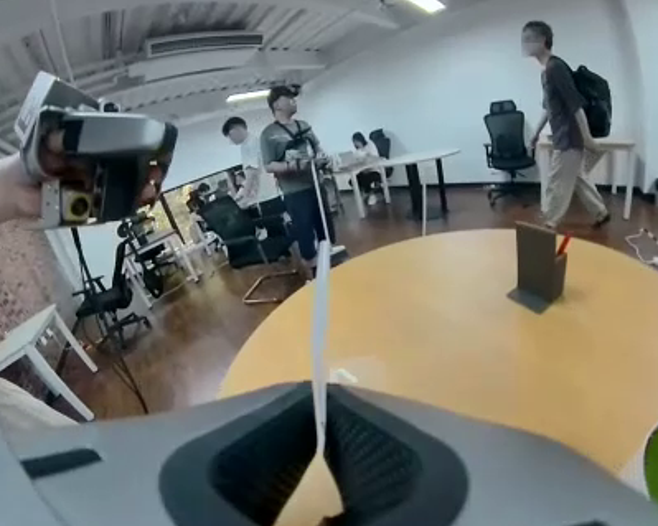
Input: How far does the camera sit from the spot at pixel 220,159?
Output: The camera sees the spot at pixel 220,159 at a depth of 5.04 m.
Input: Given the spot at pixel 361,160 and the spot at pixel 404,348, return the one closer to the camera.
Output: Looking at the spot at pixel 361,160 and the spot at pixel 404,348, the camera sits closer to the spot at pixel 404,348.
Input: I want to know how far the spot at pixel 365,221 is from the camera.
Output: The depth at the spot at pixel 365,221 is 3.55 m.
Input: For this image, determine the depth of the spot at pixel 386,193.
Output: The camera is separated from the spot at pixel 386,193 by 3.99 m.
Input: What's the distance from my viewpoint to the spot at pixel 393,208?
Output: The spot at pixel 393,208 lies at roughly 3.70 m from the camera.
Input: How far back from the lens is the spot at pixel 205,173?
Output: The range from the camera to the spot at pixel 205,173 is 4.95 m.
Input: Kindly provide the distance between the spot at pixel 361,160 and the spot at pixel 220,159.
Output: The real-world distance between the spot at pixel 361,160 and the spot at pixel 220,159 is approximately 3.37 m.
